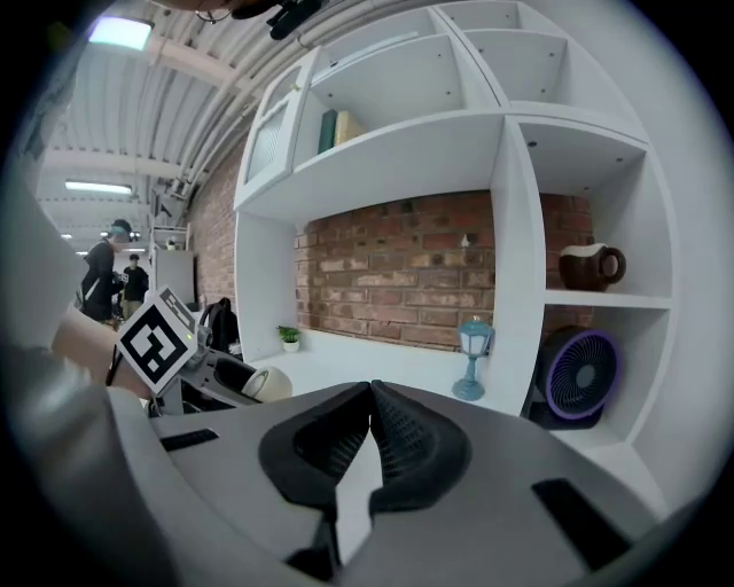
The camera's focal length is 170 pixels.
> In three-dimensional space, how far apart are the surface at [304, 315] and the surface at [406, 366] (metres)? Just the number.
0.527
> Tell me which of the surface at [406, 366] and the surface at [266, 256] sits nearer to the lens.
surface at [406, 366]
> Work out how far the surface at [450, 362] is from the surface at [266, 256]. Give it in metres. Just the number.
0.691
